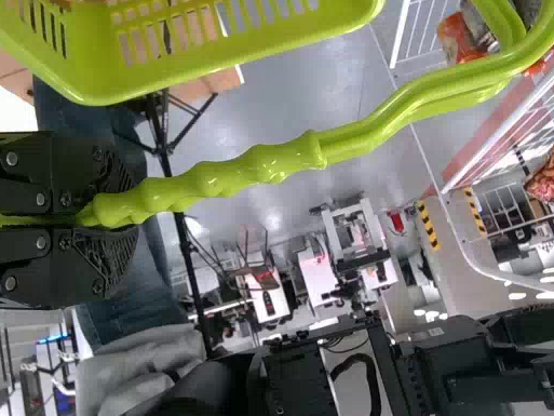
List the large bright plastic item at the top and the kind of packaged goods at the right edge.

Green basket, snack bags

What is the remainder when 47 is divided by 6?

The remainder is 5.

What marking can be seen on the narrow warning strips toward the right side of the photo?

The strips have diagonal yellow and black hazard stripes.

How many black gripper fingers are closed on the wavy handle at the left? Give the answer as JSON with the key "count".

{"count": 2}

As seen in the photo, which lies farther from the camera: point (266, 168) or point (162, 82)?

Point (162, 82)

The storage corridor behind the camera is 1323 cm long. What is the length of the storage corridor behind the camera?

The storage corridor is 1323 cm long.

